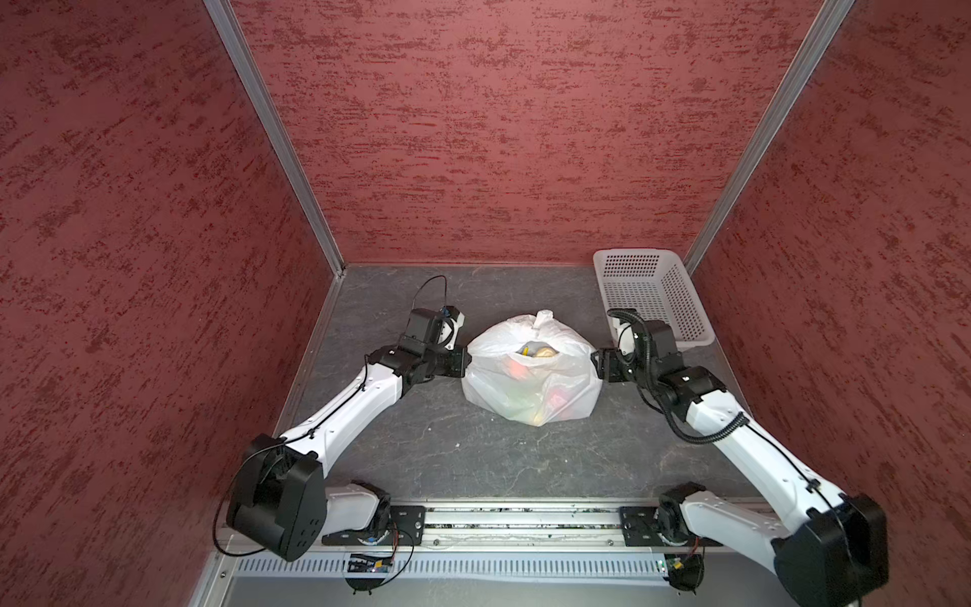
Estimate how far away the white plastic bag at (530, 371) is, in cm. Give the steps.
Real size ≈ 26.5 cm
Endpoints: (516, 317), (545, 425)
Apparent size = √((545 - 516)² + (425 - 317)²) = 112 px
Focal length ≈ 370 px
Depth = focal length · real size / apparent size = 370 · 26.5 / 112 = 87.5 cm
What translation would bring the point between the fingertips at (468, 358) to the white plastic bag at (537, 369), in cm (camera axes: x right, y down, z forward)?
16.9, 4.0, 7.5
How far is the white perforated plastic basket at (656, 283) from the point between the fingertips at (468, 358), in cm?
69.4
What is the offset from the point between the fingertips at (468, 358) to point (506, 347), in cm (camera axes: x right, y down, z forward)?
9.0, -2.4, 1.0
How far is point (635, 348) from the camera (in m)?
0.660
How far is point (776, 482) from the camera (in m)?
0.439
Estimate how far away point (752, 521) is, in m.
0.525
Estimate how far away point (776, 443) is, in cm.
47.6
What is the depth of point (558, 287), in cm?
119.3
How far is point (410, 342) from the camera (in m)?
0.657
